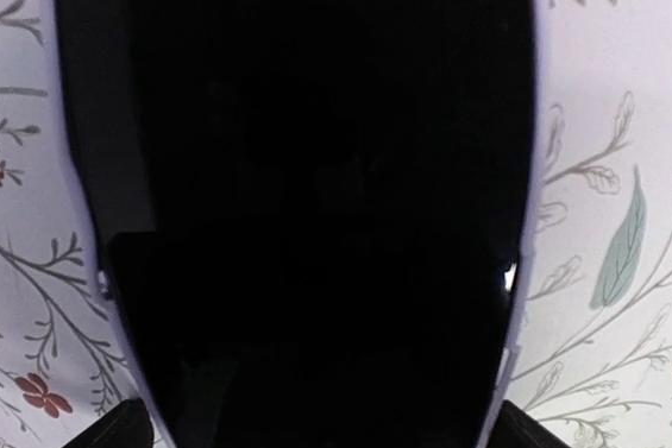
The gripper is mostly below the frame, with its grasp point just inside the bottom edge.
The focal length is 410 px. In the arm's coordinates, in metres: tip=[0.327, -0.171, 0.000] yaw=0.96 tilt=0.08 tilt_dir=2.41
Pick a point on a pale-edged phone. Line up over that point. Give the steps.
Pale-edged phone: at (307, 216)
Going straight down, the gripper lands at: (315, 428)
Offset right in the image ~ -0.001 m
Offset up in the image ~ 0.058 m
Image right, in the arm's axes = (cos(yaw), sin(yaw)) = (cos(0.96), sin(0.96)) = (0.574, 0.819)
Image up, in the arm's axes = (-sin(yaw), cos(yaw)) = (-0.819, 0.574)
Move = offset right * image right + offset up * image up = -0.001 * (0.574, 0.819) + 0.058 * (-0.819, 0.574) = (-0.048, 0.032) m
New position = tip + move = (0.327, -0.171) + (-0.048, 0.032) = (0.279, -0.139) m
Length of the move = sqrt((-0.048)**2 + 0.032**2) = 0.058 m
Lined up to begin with (within 0.02 m)? 0.058 >= 0.02, so no
